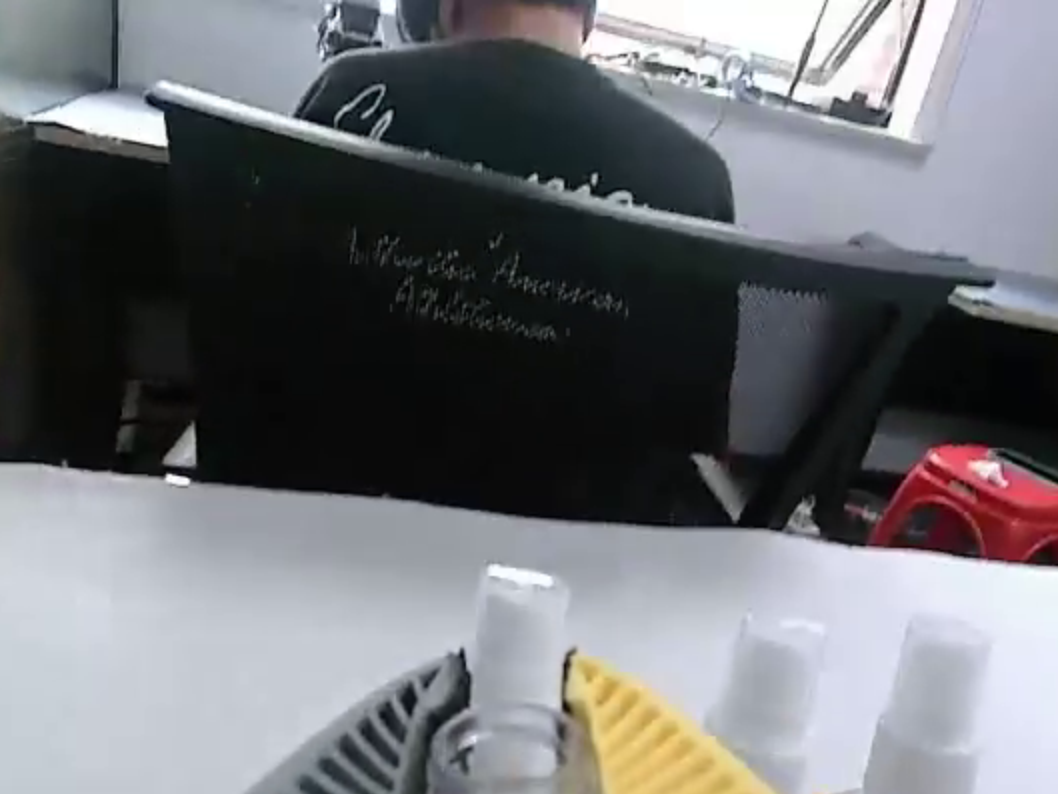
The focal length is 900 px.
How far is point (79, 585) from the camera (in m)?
0.367
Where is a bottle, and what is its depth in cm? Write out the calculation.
Pixel: (763, 715)
Edges: (718, 701), (811, 715)
Span in the image = √((811 - 718)² + (715 - 701)²) = 94 px
True span ≈ 1.9 cm
Depth = focal length · true span / span in the image = 900 · 1.9 / 94 = 18.2 cm
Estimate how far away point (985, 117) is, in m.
2.173
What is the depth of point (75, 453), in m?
1.502
